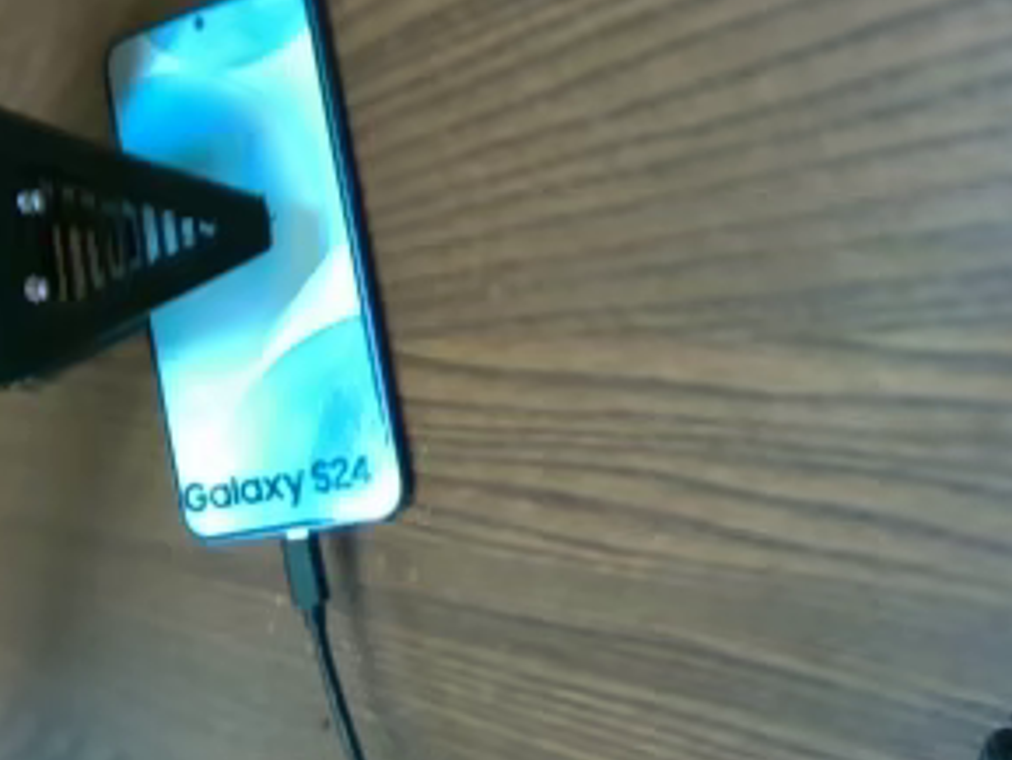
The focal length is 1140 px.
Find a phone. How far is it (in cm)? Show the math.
Position in the image: (285, 443)
Edges: (210, 4), (300, 525)
Size in pixels = sqrt((300 - 210)**2 + (525 - 4)**2) = 529 px
True size ~ 15.8 cm
Depth = focal length * true size / size in pixels = 1140 * 15.8 / 529 = 34.0 cm
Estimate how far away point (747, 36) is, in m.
0.241
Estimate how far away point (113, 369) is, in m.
0.428
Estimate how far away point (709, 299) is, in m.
0.253
